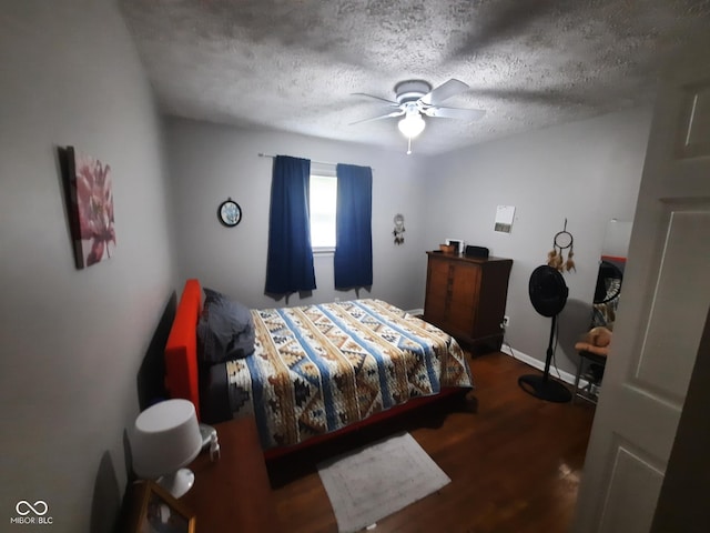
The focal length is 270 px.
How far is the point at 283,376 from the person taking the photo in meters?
1.75

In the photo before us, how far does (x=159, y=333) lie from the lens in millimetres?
1893

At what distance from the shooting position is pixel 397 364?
6.79 ft

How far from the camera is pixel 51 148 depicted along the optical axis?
669 millimetres

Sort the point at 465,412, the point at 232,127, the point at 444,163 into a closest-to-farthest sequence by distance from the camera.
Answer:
the point at 465,412, the point at 232,127, the point at 444,163

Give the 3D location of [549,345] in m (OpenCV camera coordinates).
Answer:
(1.90, 0.77, 2.67)

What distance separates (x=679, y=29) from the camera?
136 centimetres

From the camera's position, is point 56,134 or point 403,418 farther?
point 403,418

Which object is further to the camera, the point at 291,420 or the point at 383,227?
the point at 383,227

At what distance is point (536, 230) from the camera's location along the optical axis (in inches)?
120

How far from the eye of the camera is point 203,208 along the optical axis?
3133 mm

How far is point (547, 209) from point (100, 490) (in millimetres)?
3769

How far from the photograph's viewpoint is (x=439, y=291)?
3.69 meters

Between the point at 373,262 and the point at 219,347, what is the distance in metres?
2.75

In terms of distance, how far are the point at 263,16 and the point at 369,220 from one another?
2750 millimetres

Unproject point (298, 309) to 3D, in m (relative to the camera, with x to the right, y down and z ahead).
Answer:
(-0.63, 0.48, 3.07)

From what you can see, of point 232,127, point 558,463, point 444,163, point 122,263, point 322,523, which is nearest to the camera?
point 122,263

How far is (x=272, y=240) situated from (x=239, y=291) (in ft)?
2.51

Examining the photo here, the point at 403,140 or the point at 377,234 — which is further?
the point at 377,234

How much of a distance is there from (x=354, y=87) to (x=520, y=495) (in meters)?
2.96

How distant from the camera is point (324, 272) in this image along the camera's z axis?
3932 millimetres

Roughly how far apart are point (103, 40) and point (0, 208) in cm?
106

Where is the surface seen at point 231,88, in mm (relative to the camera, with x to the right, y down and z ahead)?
(-984, -1417, 2184)
